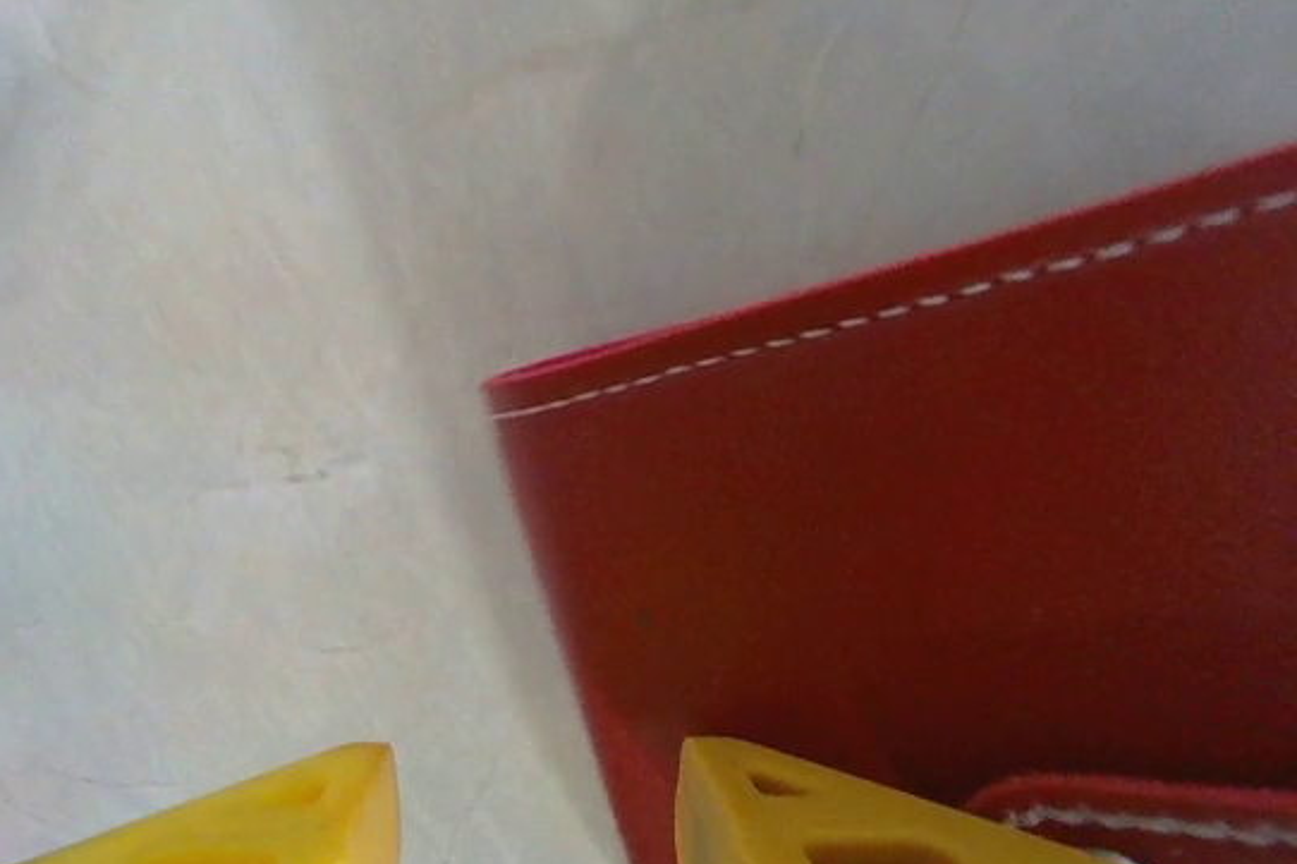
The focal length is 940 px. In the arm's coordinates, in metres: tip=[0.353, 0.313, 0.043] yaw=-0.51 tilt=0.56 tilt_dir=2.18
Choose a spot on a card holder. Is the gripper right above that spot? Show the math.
Card holder: pixel (915, 556)
Going straight down, the gripper lands at: (613, 712)
Error right in the picture ≈ 0.032 m
Error up in the picture ≈ 0.025 m
Picture right, in the arm's axes = (cos(yaw), sin(yaw)) = (cos(-0.51), sin(-0.51)) = (0.873, -0.488)
Picture up, in the arm's axes = (-sin(yaw), cos(yaw)) = (0.488, 0.873)
Move = error right × picture right + error up × picture up = 0.032 × (0.873, -0.488) + 0.025 × (0.488, 0.873) = (0.040, 0.006) m
New position = tip + move = (0.353, 0.313) + (0.040, 0.006) = (0.393, 0.319) m
Distance to move = √(0.040² + 0.006²) = 0.040 m
Lined up (within 0.02 m)? 0.040 ≥ 0.02, so no
